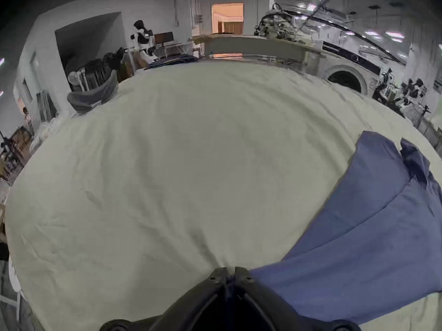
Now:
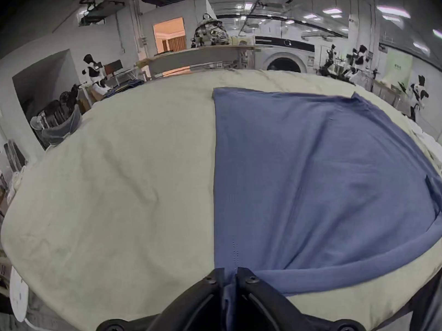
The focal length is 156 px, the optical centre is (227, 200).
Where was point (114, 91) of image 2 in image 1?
[161, 62]
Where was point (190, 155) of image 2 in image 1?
[274, 216]
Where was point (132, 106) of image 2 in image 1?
[183, 88]
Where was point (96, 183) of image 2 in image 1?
[120, 213]
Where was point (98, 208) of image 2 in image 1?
[122, 263]
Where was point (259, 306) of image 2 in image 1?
on the gripper
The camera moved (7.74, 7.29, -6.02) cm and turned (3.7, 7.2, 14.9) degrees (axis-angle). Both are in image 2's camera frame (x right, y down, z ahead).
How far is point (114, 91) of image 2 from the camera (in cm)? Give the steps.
Match in image 1: (161, 62)
Lens distortion: too large to triangulate
Depth by eye ≈ 59.8 cm
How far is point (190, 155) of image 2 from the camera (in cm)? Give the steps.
Match in image 1: (274, 216)
Lens distortion: small
With the camera's turn undone = (274, 216) rotated by (-3.7, -7.2, -14.9) degrees = (257, 216)
Shift in x = 257 − 190 = 67 px
Pixels from centre = 257 − 227 = 30 px
Depth = (focal length × move right − pixels from centre × move ahead) ÷ shift = (156 × 7.74 − 30 × (-6.02)) ÷ 67 = (1207.44 − (-180.6)) ÷ 67 = 1388.04 ÷ 67 = 20.7 cm
